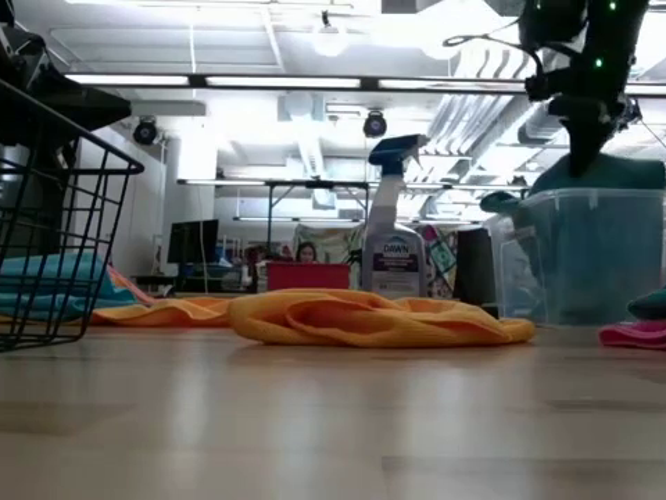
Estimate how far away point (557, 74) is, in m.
0.55
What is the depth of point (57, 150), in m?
0.41
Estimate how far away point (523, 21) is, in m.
0.56
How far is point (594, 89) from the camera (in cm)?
52.9
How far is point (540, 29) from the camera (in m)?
0.56
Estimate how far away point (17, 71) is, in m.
0.36
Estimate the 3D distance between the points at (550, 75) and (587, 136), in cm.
8.8
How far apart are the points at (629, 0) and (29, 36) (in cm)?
60.3
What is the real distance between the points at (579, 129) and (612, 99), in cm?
5.0
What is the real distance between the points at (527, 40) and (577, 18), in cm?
6.3
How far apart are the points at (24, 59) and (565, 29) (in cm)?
56.3
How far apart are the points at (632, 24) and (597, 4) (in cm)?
4.4
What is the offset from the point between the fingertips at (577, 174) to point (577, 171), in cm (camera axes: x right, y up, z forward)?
-0.3, 0.3, -0.6
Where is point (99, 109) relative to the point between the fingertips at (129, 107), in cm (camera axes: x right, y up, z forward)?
-1.8, -0.7, -1.8
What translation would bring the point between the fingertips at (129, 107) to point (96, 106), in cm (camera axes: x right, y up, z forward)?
-1.9, -0.5, -2.0
